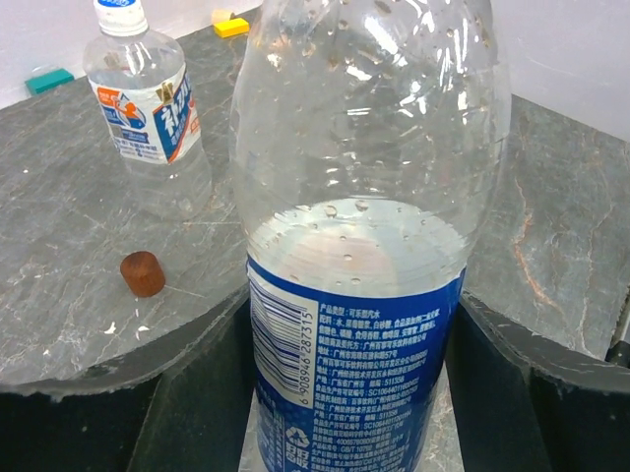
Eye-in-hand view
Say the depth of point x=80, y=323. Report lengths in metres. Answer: 0.365 metres.
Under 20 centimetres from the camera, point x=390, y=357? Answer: Yes.
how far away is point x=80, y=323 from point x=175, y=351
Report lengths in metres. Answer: 0.325 metres.
